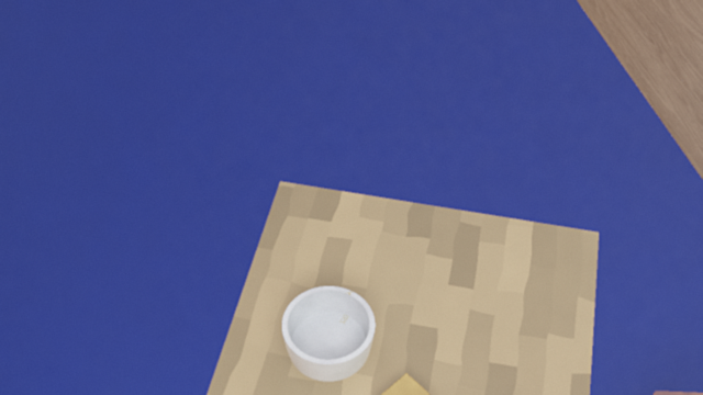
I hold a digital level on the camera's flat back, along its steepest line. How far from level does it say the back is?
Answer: approximately 41 degrees
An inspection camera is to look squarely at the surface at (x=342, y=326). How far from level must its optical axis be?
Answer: approximately 90 degrees
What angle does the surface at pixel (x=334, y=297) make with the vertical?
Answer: approximately 5 degrees
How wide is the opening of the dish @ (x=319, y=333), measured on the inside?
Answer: approximately 0.058 metres
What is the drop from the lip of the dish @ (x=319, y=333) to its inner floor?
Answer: approximately 0.024 metres
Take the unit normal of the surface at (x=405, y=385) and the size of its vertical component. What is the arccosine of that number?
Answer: approximately 0 degrees
